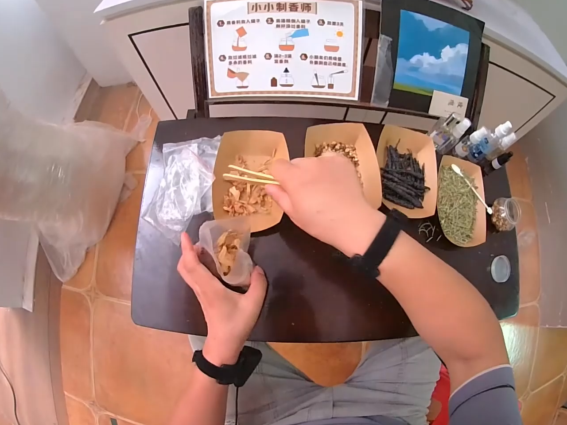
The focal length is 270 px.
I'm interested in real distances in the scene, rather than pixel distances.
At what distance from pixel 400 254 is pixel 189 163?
1.144 ft

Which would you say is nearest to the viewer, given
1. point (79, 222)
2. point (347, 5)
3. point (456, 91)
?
point (347, 5)

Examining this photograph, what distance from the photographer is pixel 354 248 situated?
27.3cm

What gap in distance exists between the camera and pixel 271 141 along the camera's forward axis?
1.474ft

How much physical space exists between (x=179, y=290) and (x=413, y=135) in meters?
0.504

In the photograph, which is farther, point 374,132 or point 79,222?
point 79,222

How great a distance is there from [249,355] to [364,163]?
1.201 ft

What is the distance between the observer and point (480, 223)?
41.2cm

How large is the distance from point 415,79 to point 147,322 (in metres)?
0.658

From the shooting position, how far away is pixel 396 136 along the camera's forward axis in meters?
0.468

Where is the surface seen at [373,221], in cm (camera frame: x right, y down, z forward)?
(9.3, 0.9, 27.0)

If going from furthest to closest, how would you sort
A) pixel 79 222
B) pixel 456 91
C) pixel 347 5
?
pixel 79 222
pixel 456 91
pixel 347 5

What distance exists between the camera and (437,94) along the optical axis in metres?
0.456

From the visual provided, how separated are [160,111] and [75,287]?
34.96 inches

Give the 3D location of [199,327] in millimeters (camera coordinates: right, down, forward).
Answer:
(-133, 185, 394)

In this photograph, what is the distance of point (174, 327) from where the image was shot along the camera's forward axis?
38.4 cm

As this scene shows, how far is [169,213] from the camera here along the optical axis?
16.52 inches

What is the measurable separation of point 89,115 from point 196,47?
1.140 m

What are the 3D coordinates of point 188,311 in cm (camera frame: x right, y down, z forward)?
(-15.0, 15.9, 39.7)

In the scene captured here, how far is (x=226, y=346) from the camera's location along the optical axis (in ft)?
1.089

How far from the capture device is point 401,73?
1.438ft
